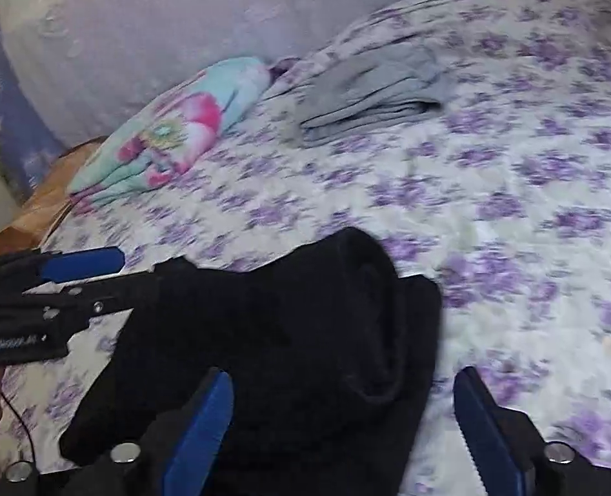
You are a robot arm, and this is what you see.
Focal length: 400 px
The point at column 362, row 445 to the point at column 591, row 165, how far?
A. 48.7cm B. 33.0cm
B.
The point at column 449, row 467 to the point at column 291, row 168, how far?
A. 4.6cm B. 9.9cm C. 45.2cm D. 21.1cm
C.
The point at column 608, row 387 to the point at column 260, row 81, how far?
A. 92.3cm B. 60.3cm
A.
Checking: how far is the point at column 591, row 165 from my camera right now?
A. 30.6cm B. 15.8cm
A.
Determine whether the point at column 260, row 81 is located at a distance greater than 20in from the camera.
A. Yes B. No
A.
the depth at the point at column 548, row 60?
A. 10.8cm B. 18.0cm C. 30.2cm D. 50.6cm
D.
